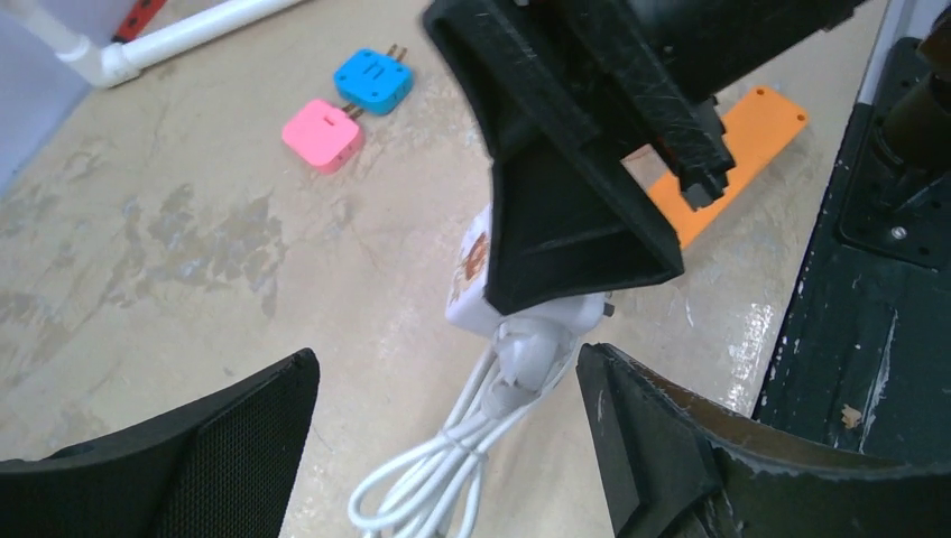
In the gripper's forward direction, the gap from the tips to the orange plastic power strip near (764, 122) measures 0.250 m.
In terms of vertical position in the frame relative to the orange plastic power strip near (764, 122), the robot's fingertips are further down.
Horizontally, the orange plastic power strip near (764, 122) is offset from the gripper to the right.
